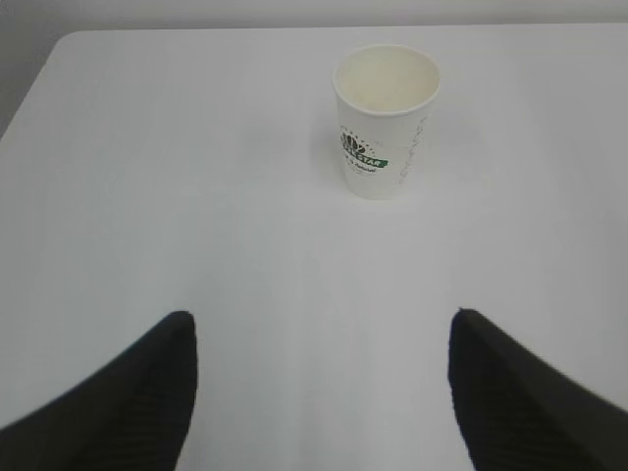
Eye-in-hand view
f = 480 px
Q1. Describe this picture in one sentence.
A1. A white paper cup with green printing stands on a plain pale tabletop, with two dark gripper fingers at the bottom edge of the view.

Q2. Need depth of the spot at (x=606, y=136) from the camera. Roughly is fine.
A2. 19 inches

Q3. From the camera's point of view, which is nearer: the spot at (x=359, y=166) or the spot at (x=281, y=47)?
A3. The spot at (x=359, y=166)

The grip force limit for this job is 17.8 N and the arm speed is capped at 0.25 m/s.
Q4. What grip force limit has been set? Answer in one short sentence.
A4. The grip force limit is 17.8 N.

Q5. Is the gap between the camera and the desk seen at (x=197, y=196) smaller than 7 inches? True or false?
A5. False

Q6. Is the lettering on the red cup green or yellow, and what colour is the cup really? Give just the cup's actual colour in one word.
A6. White

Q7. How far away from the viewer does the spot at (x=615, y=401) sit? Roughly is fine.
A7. 13 inches

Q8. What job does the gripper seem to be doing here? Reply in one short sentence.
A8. It seems to be reaching for a paper cup.

